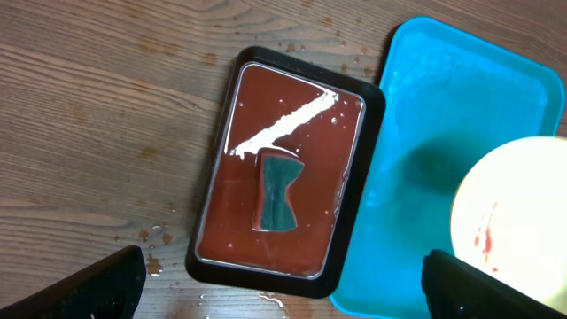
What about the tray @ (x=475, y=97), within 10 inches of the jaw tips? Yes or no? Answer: No
